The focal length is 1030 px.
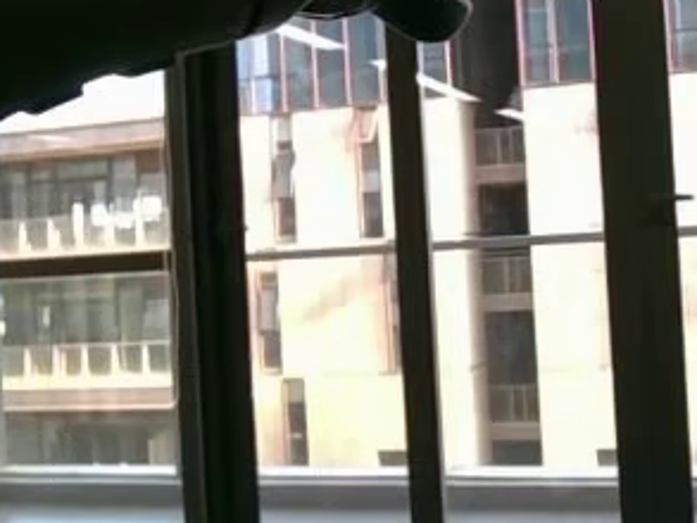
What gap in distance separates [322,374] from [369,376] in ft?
0.397

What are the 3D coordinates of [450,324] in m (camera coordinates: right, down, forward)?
(0.252, 0.151, 2.493)

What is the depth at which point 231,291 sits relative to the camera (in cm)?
265.8

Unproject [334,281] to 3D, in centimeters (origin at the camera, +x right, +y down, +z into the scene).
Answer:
(-2.4, 4.7, 255.9)

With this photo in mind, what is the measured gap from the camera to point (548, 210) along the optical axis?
240.9cm

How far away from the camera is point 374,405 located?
8.330 feet

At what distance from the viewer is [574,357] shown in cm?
239.7

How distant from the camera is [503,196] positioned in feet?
8.006

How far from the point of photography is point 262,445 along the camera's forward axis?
265.4 cm

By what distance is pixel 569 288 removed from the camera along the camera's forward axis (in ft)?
7.861

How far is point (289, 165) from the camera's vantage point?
2590mm

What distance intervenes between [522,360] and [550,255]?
26.0 centimetres

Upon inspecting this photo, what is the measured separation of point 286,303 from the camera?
8.558ft

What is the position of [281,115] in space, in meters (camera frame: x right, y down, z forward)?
(-0.151, -0.360, 2.591)
